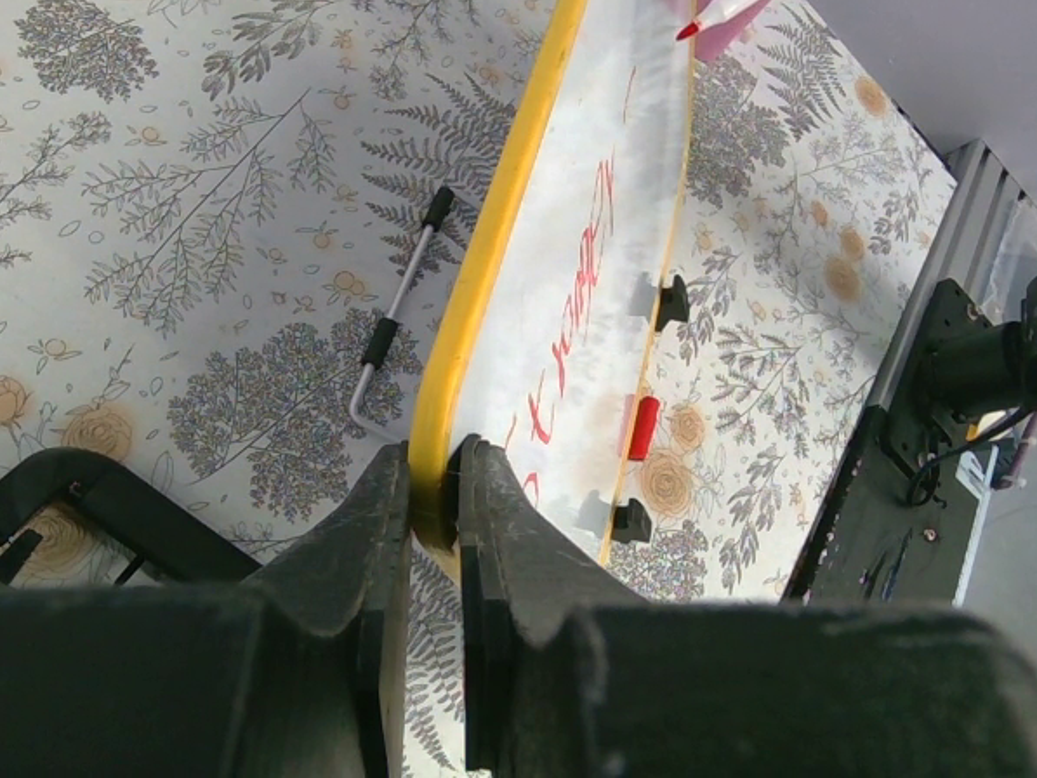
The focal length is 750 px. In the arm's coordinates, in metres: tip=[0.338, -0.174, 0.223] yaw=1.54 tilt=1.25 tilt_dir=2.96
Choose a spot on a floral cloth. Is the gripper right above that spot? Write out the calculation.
Floral cloth: pixel (85, 153)
Where the gripper would land: (247, 559)
Gap right in the picture ≈ -0.095 m
Gap up in the picture ≈ 0.179 m
Picture right, in the arm's axes = (cos(yaw), sin(yaw)) = (cos(1.54), sin(1.54)) = (0.031, 1.000)
Picture up, in the arm's axes = (-sin(yaw), cos(yaw)) = (-1.000, 0.031)
Move = gap right × picture right + gap up × picture up = -0.095 × (0.031, 1.000) + 0.179 × (-1.000, 0.031) = (-0.182, -0.089) m
Goal = tip + move = (0.338, -0.174) + (-0.182, -0.089) = (0.156, -0.263) m
Distance to move = √((-0.182)² + (-0.089)²) = 0.203 m
Lined up (within 0.02 m)? 0.203 ≥ 0.02, so no
